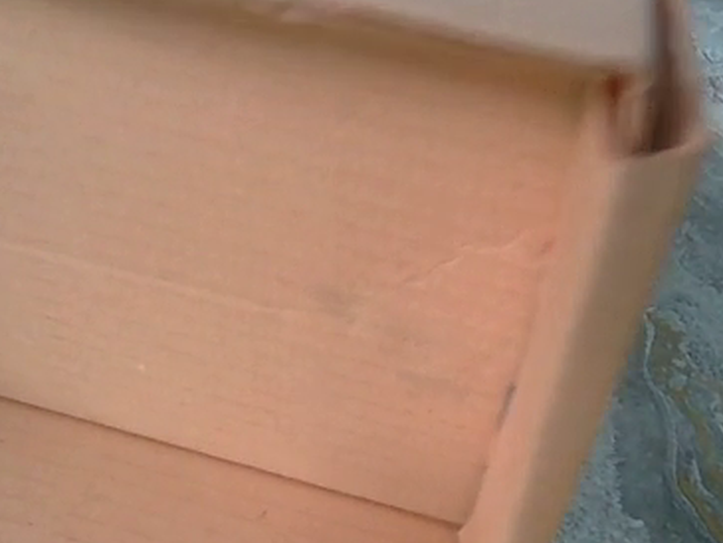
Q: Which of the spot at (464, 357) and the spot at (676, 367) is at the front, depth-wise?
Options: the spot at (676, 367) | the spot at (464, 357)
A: the spot at (464, 357)
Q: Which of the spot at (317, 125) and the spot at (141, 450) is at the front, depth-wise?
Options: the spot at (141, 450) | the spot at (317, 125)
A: the spot at (317, 125)
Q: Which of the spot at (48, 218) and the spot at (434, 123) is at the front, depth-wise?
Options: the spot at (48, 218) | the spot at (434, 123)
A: the spot at (434, 123)
